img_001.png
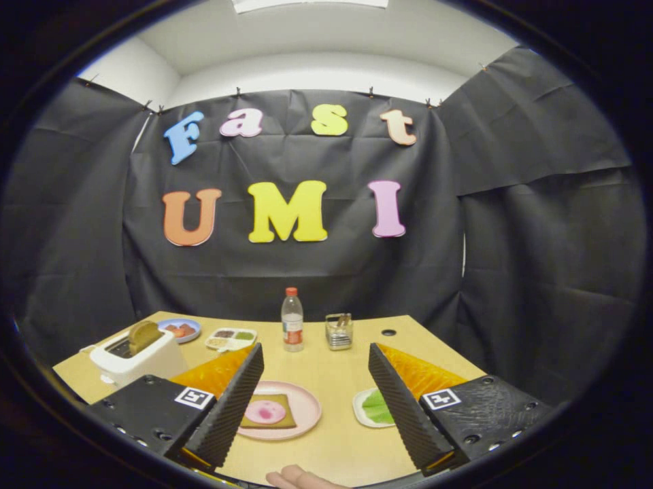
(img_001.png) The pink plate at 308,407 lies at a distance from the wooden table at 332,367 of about 20.1 cm.
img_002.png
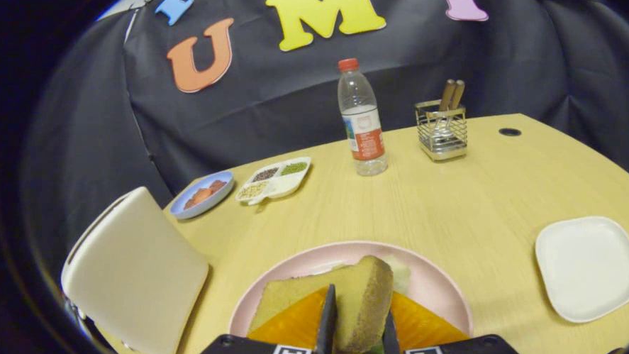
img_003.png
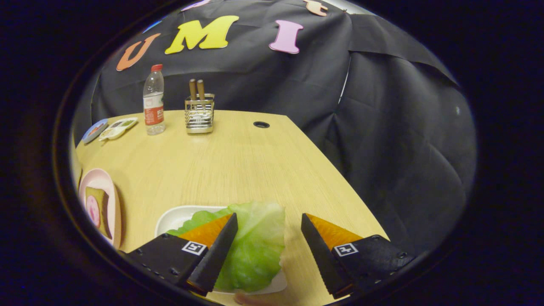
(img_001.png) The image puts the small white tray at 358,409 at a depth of 30.5 cm.
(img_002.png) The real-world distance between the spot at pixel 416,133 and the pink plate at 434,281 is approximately 53.1 cm.
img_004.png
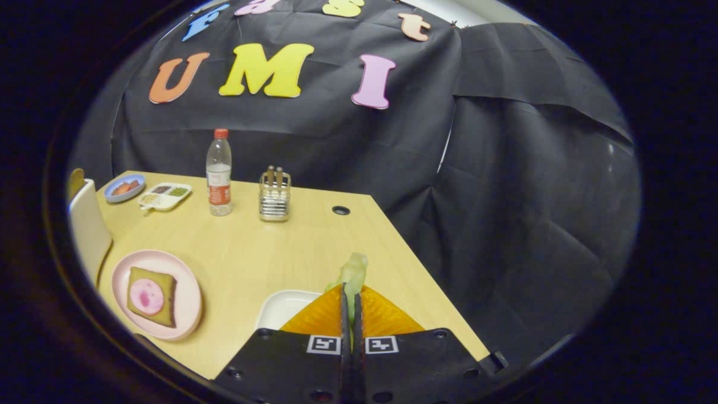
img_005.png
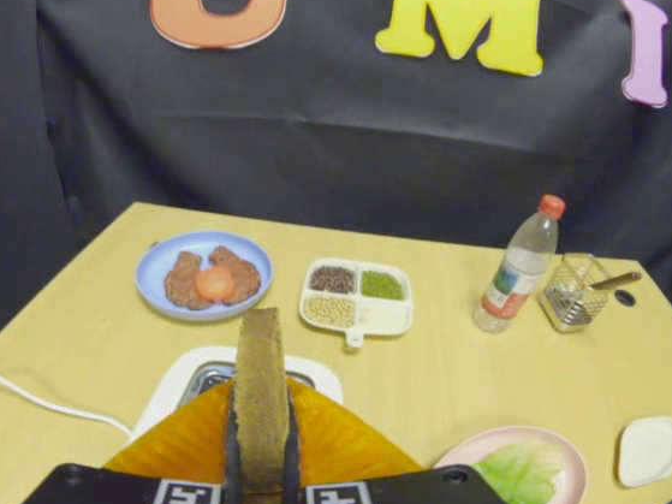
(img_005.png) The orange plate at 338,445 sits 10.0 cm from the camera.
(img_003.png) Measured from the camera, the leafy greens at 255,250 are 10.6 cm away.
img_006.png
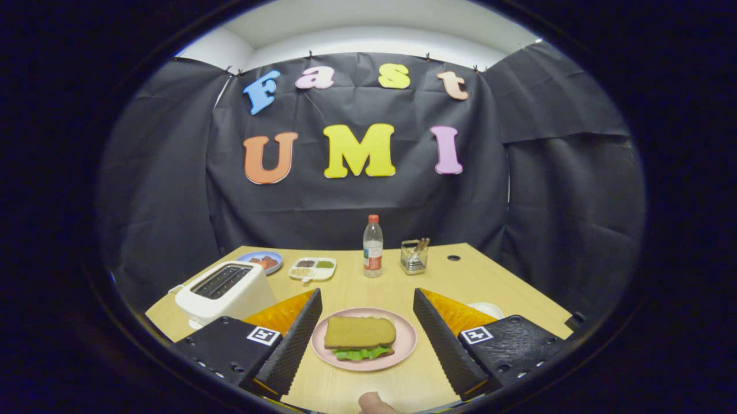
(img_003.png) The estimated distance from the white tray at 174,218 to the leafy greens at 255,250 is 10.6 cm.
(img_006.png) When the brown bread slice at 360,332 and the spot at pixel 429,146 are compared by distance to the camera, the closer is the brown bread slice at 360,332.
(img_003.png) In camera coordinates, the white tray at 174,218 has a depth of 11.5 cm.
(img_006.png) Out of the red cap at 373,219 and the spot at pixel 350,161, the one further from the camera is the spot at pixel 350,161.
